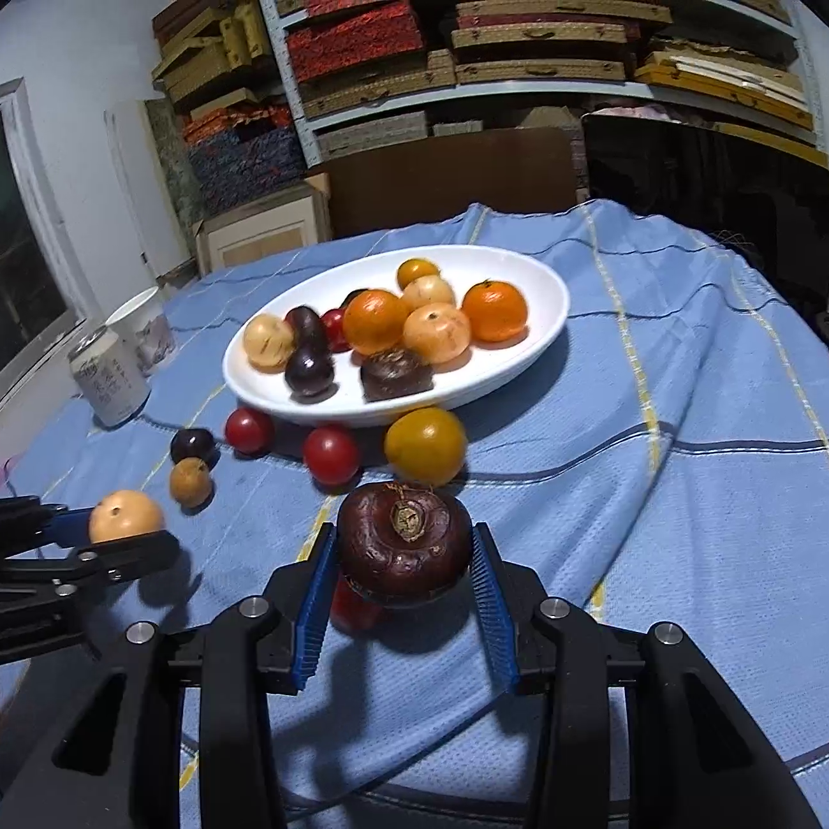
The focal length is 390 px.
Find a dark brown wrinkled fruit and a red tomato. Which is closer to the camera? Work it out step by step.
Dark brown wrinkled fruit: pixel (405, 539), depth ≈ 10.9 cm
Red tomato: pixel (331, 450), depth ≈ 18.8 cm
Depths: 10.9 < 18.8
Closer: dark brown wrinkled fruit
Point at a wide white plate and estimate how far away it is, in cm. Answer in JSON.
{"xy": [465, 266], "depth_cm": 33.7}
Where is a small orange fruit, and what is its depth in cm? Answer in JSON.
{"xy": [493, 306], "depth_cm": 23.4}
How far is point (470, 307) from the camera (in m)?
0.24
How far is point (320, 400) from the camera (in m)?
0.25
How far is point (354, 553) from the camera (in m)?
0.11
